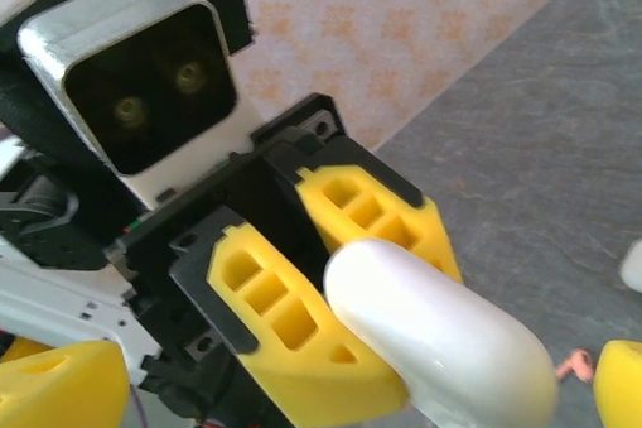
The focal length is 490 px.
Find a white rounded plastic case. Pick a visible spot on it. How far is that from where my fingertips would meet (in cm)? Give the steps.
Where the fingertips would meet: pixel (361, 363), depth: about 9.3 cm
White rounded plastic case: pixel (437, 352), depth: about 10.5 cm
Ahead = object depth - fingertip depth = 10.5 - 9.3 = 1.2 cm
Right of the fingertips: about 1.6 cm
Down from the fingertips: about 0.2 cm
Straight-line distance = sqrt(ahead^2 + right^2 + down^2) = sqrt(1.2^2 + 1.6^2 + 0.2^2) = 2.0 cm
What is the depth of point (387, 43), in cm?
75.9
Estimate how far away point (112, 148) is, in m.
0.13
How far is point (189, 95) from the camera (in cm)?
13.4
